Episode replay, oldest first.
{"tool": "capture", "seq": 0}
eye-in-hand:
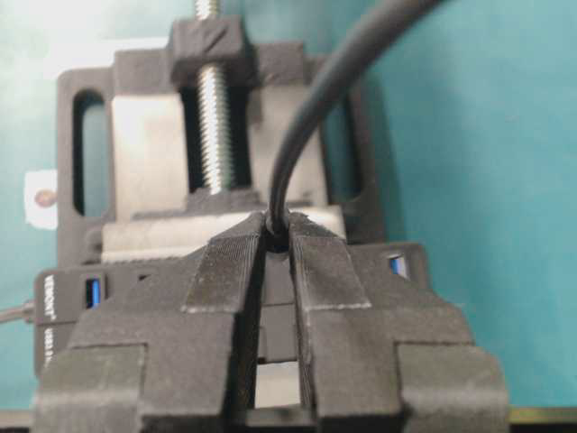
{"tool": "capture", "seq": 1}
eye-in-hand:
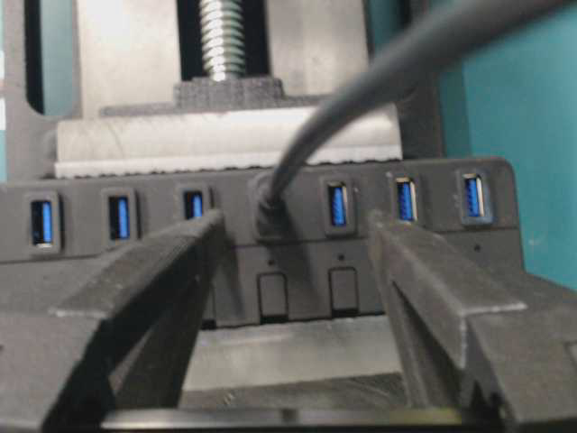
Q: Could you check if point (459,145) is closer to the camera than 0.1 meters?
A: no
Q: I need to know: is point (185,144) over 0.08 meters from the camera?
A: yes
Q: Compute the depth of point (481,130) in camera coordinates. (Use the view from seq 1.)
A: 0.238 meters
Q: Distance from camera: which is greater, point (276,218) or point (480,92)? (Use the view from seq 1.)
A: point (480,92)
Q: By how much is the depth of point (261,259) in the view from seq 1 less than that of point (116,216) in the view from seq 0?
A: 0.104 meters
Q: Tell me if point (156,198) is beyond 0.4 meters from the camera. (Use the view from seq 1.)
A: no
